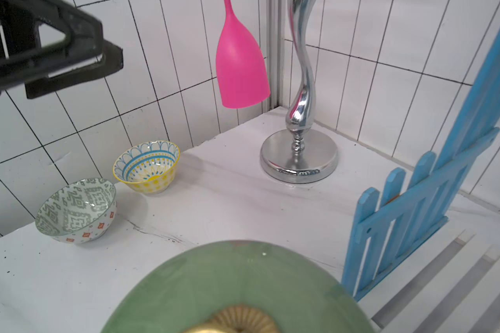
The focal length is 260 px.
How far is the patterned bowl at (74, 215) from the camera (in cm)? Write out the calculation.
Physical size ≈ 12.6 cm
Edge pixels: (39, 210), (116, 210)
Size in pixels = 116 - 39 = 77 px
Depth = focal length · physical size / size in pixels = 260 · 12.6 / 77 = 42.5 cm
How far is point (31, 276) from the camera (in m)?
0.394
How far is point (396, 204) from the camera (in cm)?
22.5
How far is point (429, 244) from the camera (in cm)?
35.3
